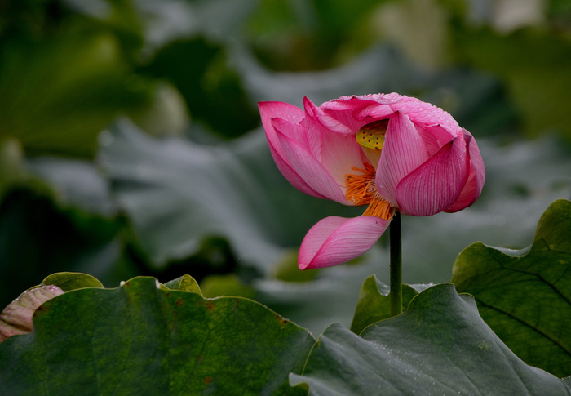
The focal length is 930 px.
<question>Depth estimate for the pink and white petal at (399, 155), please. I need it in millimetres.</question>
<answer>699</answer>
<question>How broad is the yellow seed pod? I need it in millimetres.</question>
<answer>28</answer>
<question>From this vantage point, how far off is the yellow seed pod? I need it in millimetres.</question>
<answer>732</answer>
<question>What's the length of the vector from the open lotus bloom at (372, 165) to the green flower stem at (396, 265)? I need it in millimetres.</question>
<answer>90</answer>
